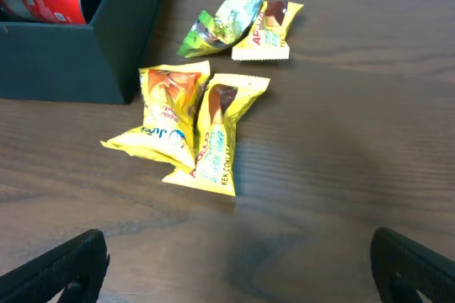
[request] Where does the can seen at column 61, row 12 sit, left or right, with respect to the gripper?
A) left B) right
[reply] A
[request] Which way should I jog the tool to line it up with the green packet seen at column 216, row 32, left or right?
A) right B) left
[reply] B
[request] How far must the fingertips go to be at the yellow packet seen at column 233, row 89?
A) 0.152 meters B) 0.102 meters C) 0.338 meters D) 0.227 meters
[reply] A
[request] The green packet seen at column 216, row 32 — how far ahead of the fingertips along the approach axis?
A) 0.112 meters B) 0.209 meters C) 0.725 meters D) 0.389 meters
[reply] B
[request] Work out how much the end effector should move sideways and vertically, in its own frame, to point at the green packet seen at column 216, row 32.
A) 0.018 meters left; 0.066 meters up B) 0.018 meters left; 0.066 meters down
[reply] A
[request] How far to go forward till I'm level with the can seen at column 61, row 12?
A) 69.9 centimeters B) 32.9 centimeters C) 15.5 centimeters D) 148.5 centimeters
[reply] C
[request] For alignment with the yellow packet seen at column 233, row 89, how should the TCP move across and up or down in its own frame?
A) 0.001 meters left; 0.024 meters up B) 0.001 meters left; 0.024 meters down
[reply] A
